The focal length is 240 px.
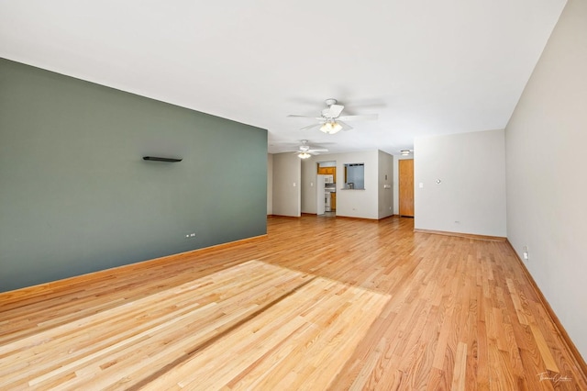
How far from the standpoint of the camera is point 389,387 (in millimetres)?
1406

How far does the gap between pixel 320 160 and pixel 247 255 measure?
6.13m

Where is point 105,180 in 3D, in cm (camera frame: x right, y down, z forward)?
(-261, -21, 337)

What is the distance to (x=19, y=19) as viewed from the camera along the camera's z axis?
2.05 m

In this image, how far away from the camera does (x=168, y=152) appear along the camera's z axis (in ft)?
13.3

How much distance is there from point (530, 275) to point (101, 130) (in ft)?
19.4

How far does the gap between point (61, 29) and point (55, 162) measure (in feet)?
5.19

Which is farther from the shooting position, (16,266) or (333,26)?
(16,266)

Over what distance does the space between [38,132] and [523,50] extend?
5.34 meters

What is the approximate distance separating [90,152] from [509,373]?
4716mm

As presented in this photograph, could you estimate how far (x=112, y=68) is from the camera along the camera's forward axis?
2.88 m

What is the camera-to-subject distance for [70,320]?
220 centimetres

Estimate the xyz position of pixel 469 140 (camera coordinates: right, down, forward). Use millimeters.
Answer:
(4121, -1281, 5719)

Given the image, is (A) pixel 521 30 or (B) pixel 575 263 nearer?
(B) pixel 575 263

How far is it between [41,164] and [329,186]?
31.0 ft

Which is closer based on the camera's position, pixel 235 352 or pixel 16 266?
pixel 235 352

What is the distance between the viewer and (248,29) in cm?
216

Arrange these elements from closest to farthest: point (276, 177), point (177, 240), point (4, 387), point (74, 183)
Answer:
point (4, 387) → point (74, 183) → point (177, 240) → point (276, 177)

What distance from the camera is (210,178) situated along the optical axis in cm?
468

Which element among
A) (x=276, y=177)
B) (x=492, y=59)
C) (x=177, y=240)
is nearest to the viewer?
(x=492, y=59)

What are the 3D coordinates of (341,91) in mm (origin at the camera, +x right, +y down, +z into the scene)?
(684, -1478, 3461)

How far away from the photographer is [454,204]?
19.4ft

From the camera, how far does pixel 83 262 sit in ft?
10.4
